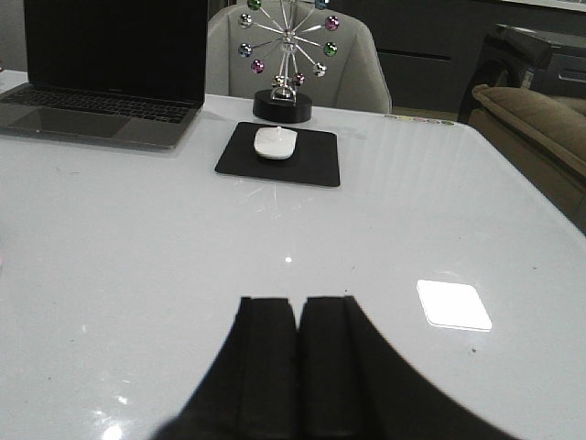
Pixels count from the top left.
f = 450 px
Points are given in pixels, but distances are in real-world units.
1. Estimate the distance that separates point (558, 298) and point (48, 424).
428 millimetres
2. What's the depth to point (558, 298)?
428 millimetres
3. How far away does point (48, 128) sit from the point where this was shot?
624 millimetres
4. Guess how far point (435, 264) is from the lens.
455 millimetres
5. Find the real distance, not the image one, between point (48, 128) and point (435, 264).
534 millimetres
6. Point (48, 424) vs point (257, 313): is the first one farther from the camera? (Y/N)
Y
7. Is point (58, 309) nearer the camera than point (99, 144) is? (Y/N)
Y
